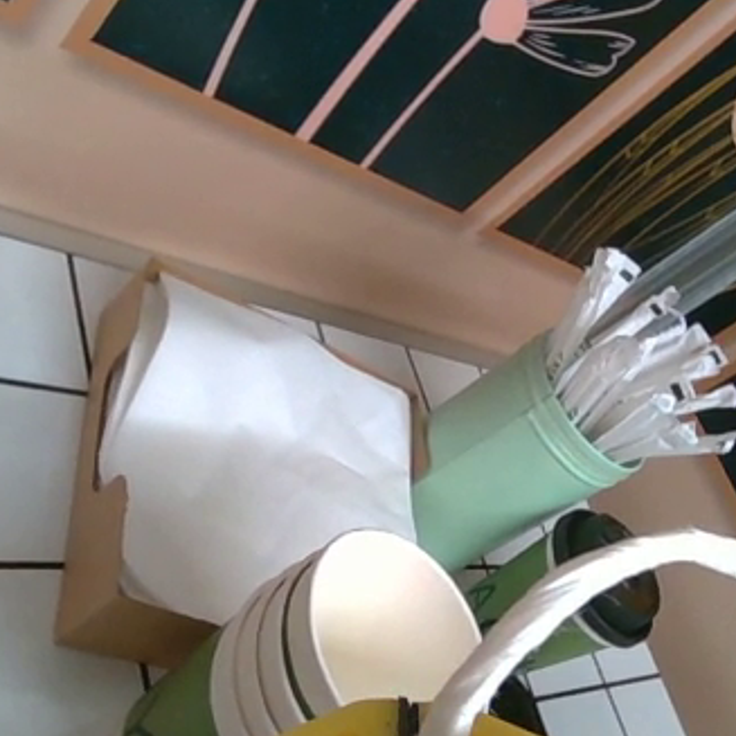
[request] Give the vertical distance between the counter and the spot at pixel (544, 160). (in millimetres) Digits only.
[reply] 183
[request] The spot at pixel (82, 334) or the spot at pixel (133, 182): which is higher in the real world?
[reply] spot at pixel (133, 182)
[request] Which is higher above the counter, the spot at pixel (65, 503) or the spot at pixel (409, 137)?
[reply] spot at pixel (409, 137)
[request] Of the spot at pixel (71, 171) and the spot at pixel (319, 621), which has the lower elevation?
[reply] spot at pixel (71, 171)
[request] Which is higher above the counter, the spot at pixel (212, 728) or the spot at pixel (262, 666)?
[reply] spot at pixel (262, 666)
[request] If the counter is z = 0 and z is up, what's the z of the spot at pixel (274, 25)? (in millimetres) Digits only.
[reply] 169
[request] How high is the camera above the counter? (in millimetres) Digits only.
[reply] 367
